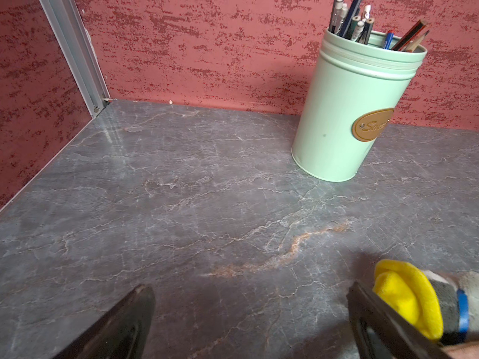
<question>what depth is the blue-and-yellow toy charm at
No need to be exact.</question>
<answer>14 centimeters</answer>
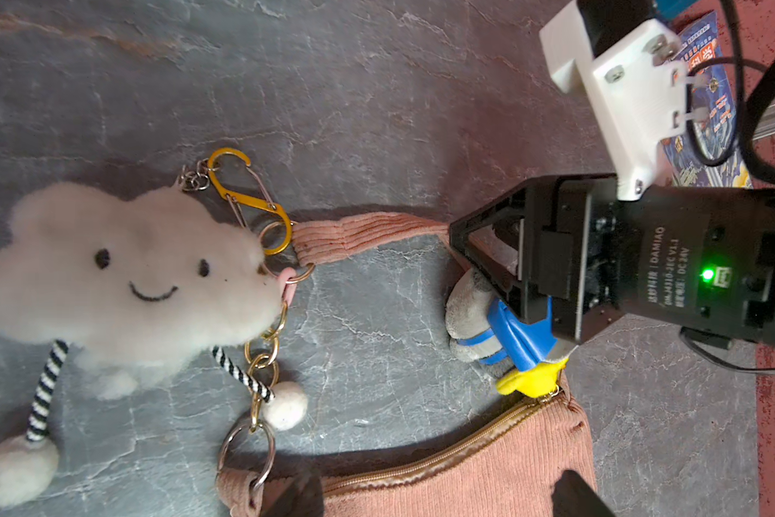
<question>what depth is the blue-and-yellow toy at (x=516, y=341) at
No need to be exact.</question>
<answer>20 centimeters</answer>
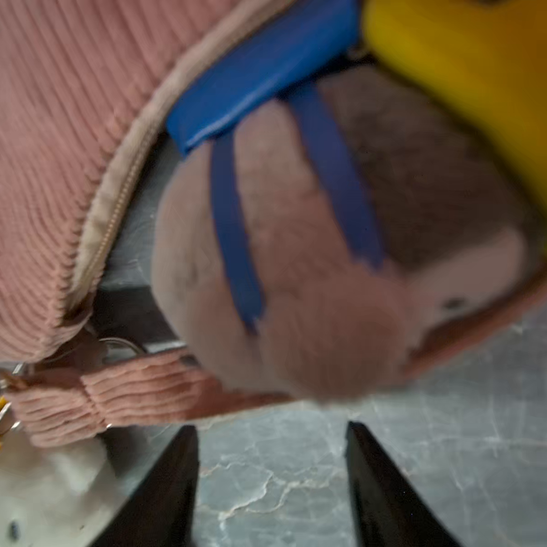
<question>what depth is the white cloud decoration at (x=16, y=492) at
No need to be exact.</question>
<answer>12 centimeters</answer>
